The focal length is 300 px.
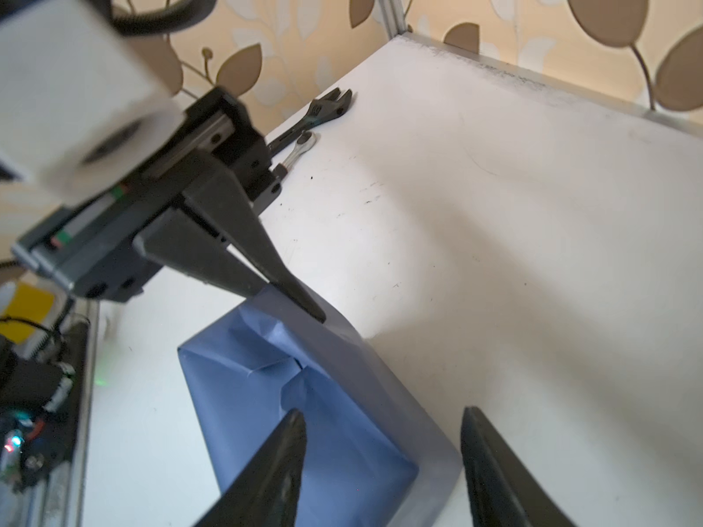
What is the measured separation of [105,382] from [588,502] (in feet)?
1.774

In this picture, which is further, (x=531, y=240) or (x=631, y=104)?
(x=631, y=104)

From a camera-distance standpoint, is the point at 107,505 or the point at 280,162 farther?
the point at 280,162

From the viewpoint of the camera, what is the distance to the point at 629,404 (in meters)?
0.187

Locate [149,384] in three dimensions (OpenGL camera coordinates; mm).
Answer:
(-245, -140, -395)

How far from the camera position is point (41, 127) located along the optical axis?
6.8 centimetres

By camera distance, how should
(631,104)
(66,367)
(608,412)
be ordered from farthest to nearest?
(66,367) > (631,104) > (608,412)

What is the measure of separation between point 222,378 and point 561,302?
25.7cm

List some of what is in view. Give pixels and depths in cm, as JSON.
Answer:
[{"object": "paper", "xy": [317, 411], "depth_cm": 13.4}, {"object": "black wrench", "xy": [326, 108], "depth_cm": 52.9}]

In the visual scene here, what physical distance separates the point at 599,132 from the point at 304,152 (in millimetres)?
417

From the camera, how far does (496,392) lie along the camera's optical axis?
0.227 m

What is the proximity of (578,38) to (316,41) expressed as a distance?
18.76 inches

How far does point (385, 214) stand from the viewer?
0.368 metres

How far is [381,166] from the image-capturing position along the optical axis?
1.365 feet

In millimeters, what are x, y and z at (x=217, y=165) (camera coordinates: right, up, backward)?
(-58, 40, -135)

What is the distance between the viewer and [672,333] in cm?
19.3

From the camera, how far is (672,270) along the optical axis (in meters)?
0.210

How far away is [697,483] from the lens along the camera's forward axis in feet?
0.516
